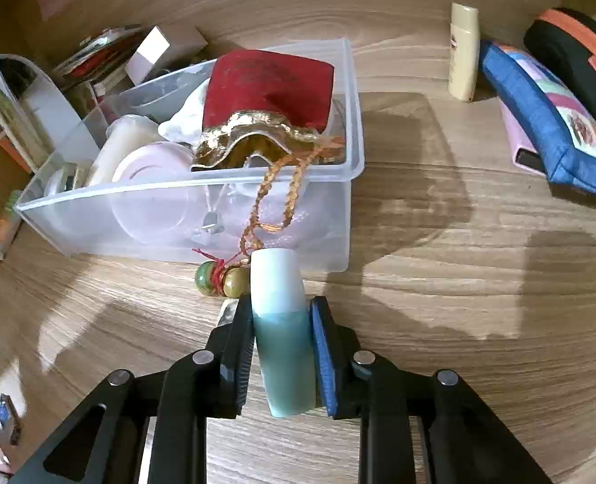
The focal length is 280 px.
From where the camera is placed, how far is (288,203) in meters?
0.10

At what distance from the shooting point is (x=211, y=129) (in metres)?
0.12

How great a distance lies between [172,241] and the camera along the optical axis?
0.464 feet

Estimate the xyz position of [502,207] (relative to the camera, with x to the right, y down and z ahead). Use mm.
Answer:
(135, -22, 145)

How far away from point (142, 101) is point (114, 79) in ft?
0.20

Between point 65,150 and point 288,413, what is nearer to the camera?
point 288,413

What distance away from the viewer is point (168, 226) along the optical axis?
0.419ft

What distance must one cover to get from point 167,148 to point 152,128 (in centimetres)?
5.7

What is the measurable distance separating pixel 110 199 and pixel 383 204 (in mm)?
154

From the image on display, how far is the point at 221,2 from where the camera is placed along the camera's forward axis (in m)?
0.21

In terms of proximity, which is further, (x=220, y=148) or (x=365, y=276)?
(x=365, y=276)

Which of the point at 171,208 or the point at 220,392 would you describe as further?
the point at 171,208

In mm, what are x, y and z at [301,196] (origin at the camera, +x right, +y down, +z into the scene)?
(1, -16, 94)

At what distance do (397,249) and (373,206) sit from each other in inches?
1.33

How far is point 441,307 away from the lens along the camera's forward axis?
12.2 centimetres

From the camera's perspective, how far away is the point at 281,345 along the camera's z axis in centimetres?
10.2

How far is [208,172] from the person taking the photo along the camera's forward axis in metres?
0.09

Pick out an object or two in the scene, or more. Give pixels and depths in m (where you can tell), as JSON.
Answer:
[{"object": "white cap", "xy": [277, 281], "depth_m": 0.109}, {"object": "clear plastic bin", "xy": [195, 190]}, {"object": "cream bottle", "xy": [464, 51], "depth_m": 0.172}, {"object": "blue fabric pouch", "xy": [554, 127]}]
